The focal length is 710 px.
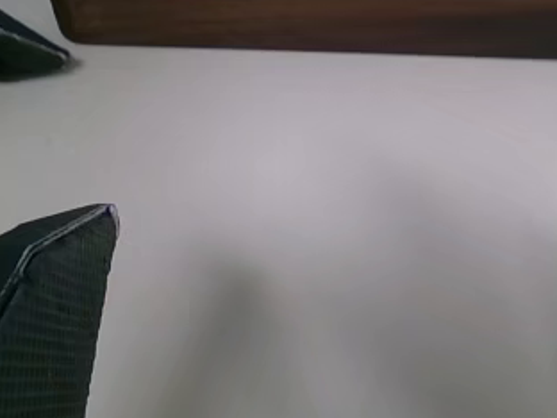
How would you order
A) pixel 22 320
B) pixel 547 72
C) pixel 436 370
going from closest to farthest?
pixel 22 320
pixel 436 370
pixel 547 72

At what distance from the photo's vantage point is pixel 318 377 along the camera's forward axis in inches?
5.20

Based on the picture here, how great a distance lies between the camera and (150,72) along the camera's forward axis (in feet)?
0.65

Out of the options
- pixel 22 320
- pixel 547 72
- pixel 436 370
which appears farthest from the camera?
pixel 547 72

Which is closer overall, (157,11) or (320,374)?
(320,374)

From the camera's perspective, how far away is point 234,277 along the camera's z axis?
0.15m

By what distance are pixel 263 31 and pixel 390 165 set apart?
0.193 ft

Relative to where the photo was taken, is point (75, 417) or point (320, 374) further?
point (320, 374)

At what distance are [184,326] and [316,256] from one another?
31mm

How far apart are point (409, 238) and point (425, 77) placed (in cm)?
5.7

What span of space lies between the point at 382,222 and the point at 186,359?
0.05m

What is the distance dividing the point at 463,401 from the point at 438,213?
43mm

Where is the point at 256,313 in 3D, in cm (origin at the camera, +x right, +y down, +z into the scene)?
(-0.4, 2.1, 14.1)

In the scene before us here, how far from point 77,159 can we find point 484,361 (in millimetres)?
106

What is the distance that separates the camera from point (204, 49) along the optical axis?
0.668 ft

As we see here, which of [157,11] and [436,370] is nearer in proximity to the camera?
[436,370]

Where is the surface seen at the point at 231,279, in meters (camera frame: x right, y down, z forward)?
(-0.010, 0.015, 0.147)

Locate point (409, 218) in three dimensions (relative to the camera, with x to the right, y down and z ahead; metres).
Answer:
(0.029, 0.002, 0.153)

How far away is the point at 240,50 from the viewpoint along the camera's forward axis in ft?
0.66

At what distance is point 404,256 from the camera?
0.15 metres

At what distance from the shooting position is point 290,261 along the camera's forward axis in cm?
14.9

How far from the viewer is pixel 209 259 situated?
15.0cm

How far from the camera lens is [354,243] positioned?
15.0cm
